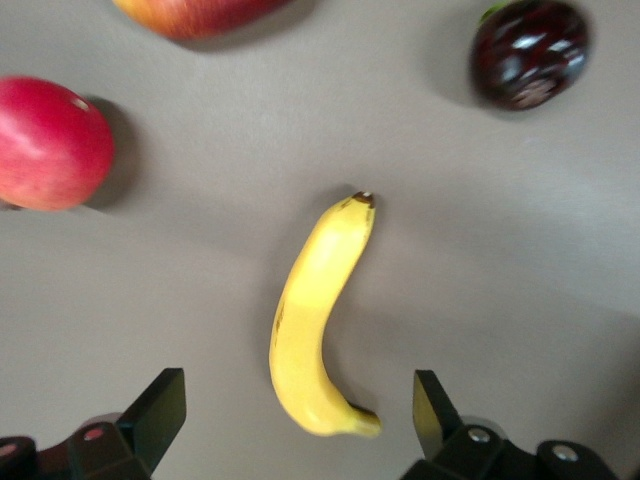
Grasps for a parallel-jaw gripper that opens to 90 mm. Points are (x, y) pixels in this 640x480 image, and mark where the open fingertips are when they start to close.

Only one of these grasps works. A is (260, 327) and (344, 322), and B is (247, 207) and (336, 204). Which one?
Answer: A

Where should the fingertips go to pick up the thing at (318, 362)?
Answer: [[260, 325], [343, 323]]

